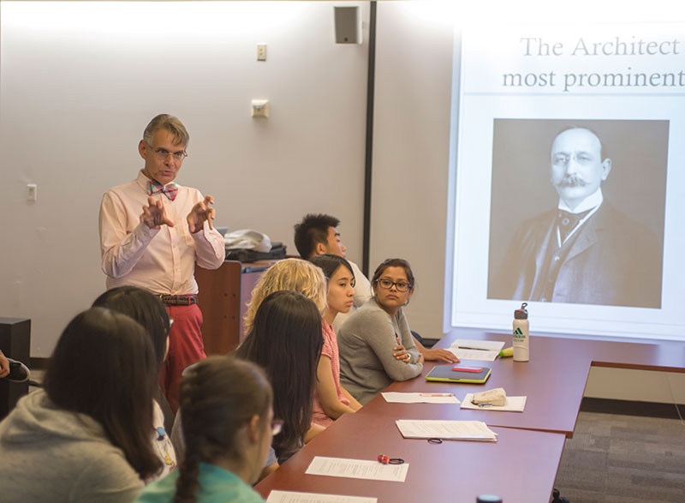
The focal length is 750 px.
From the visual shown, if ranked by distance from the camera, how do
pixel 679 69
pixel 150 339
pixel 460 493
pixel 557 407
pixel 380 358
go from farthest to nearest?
pixel 679 69
pixel 380 358
pixel 557 407
pixel 460 493
pixel 150 339

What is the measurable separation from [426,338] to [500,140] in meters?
1.48

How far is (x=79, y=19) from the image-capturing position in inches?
223

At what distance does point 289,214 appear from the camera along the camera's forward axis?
5516 mm

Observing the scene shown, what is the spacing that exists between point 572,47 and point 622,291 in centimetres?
170

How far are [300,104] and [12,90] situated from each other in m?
2.27

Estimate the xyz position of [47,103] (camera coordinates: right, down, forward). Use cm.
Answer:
(-226, -114, 577)

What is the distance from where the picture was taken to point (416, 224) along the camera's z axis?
533cm

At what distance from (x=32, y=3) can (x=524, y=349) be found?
14.9 ft

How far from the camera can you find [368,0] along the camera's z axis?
17.5 ft

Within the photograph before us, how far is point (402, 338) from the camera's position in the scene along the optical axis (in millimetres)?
3475

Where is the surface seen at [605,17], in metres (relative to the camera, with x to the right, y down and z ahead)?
(1.77, -1.57, 5.06)

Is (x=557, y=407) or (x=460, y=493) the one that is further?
(x=557, y=407)

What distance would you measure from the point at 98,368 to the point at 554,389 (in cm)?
200

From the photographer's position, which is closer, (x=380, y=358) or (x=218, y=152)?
(x=380, y=358)

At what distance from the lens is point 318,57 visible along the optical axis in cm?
544

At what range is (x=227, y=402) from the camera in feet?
3.90

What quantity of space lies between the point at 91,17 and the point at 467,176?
3.05 metres

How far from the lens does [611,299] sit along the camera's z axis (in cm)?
512

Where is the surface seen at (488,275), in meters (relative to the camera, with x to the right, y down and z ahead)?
(1.03, 0.17, 5.30)

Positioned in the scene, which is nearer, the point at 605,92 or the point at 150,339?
the point at 150,339

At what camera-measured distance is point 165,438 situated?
1815mm

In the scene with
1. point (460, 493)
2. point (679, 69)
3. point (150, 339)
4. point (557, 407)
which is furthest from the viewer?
point (679, 69)
